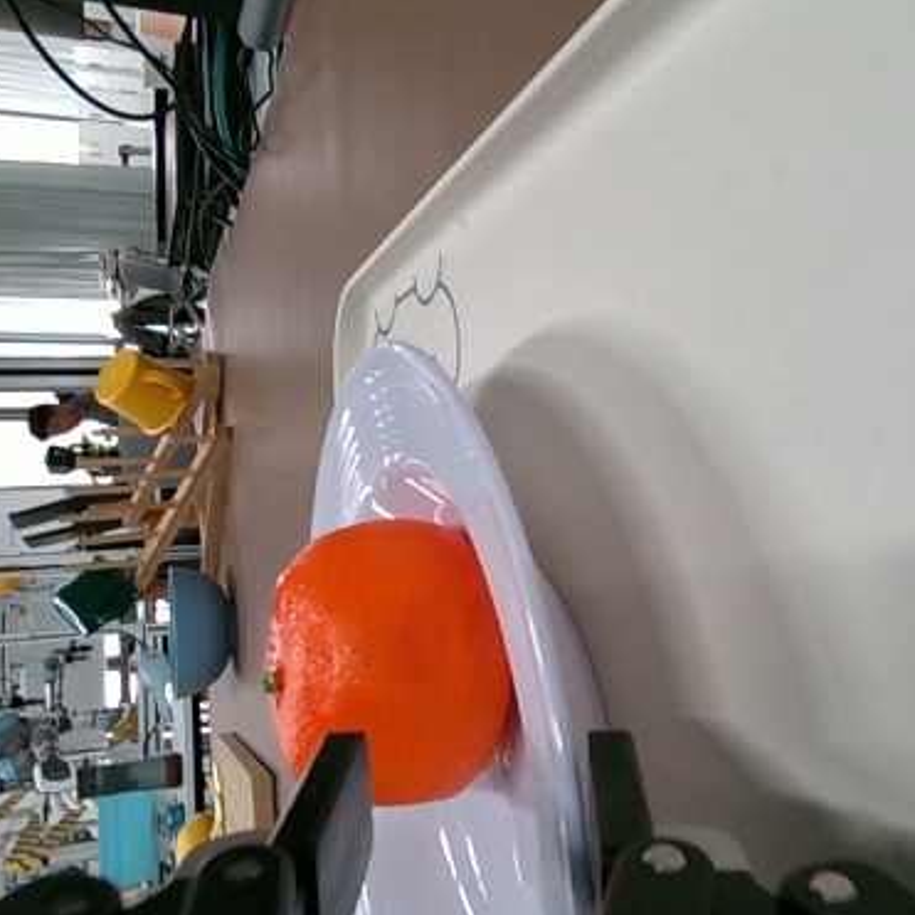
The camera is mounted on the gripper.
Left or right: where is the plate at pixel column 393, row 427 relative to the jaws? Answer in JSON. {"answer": "left"}
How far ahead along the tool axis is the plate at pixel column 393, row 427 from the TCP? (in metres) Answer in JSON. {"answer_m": 0.097}
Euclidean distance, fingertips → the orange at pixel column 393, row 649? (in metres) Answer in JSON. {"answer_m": 0.057}
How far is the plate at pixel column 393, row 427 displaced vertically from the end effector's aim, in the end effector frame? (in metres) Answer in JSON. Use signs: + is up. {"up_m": 0.050}
